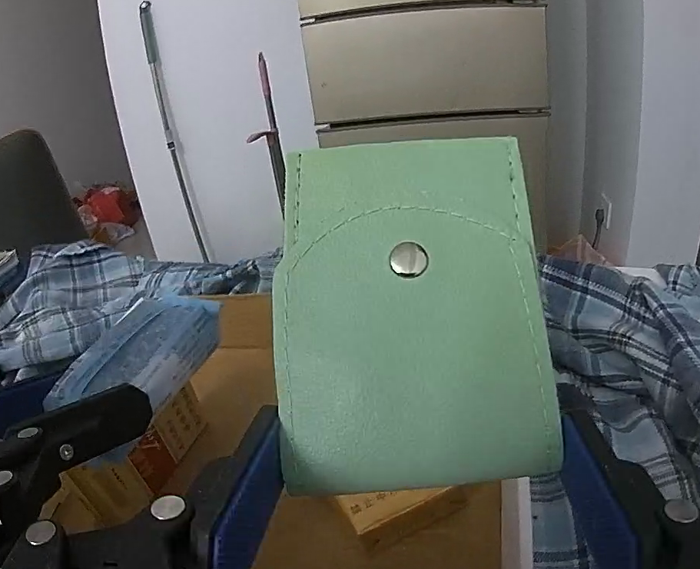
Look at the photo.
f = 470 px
**Question:** ok so the spot at column 155, row 87 and the spot at column 448, row 29, which one is further away from the camera in this shot
**Answer:** the spot at column 155, row 87

**Question:** ok so the spot at column 594, row 49 and the spot at column 414, row 447, which one is further away from the camera in this shot
**Answer:** the spot at column 594, row 49

**Question:** ok so the spot at column 696, row 207 and the spot at column 649, row 558, which one is further away from the camera in this shot
**Answer:** the spot at column 696, row 207

**Question:** what depth is the spot at column 254, row 242 at
Give it in centimetres.
**Answer:** about 180.1 cm

